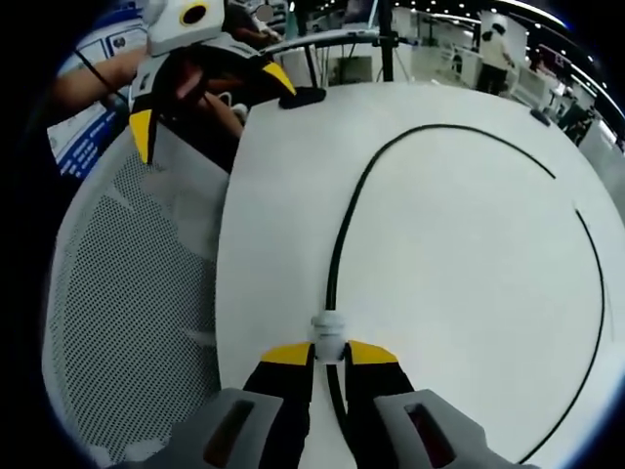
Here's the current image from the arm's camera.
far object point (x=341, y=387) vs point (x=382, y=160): point (x=382, y=160)
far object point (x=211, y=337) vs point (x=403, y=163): point (x=403, y=163)
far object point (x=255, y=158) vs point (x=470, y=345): point (x=255, y=158)
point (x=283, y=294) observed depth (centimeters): 16
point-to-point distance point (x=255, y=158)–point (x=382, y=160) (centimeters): 18
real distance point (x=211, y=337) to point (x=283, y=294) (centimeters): 10
